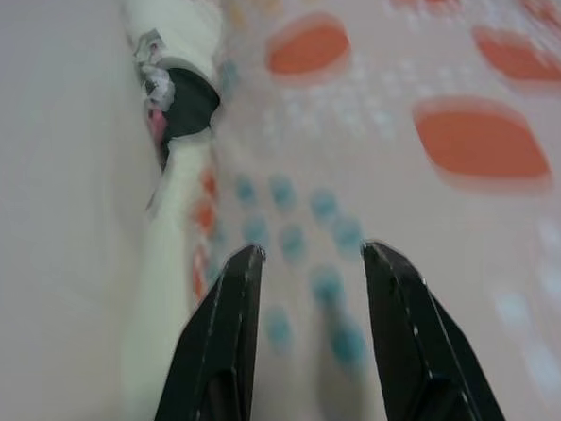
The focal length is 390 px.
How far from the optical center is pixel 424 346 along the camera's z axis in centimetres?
7.0

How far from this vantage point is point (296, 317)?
152 mm

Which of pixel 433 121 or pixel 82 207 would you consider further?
pixel 82 207

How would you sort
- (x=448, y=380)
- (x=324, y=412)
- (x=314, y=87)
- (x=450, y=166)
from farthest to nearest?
(x=314, y=87) > (x=450, y=166) > (x=324, y=412) > (x=448, y=380)

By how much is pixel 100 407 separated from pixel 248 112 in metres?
0.199

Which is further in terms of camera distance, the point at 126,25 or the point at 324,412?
the point at 126,25

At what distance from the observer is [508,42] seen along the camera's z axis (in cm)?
24.0

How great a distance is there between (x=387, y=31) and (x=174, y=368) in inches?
9.31

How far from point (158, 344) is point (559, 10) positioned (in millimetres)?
365

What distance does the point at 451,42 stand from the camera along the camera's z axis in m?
0.233

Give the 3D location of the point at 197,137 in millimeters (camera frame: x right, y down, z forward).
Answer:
(-67, -59, 317)

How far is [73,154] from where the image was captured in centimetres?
36.9

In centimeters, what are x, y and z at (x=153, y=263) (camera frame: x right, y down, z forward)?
(-8.3, 3.5, 25.3)

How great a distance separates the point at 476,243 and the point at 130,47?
0.460 metres

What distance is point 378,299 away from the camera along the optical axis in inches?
3.74

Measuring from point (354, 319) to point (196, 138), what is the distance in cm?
22.1

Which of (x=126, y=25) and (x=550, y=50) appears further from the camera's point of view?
(x=126, y=25)

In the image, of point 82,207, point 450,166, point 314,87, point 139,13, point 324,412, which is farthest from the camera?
point 139,13

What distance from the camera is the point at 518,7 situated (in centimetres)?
27.5

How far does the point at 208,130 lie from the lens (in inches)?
12.72

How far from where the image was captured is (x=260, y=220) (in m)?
0.189

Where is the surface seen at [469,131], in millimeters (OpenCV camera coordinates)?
(92, -38, 187)

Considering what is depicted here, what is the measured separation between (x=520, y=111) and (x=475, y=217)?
0.079 meters
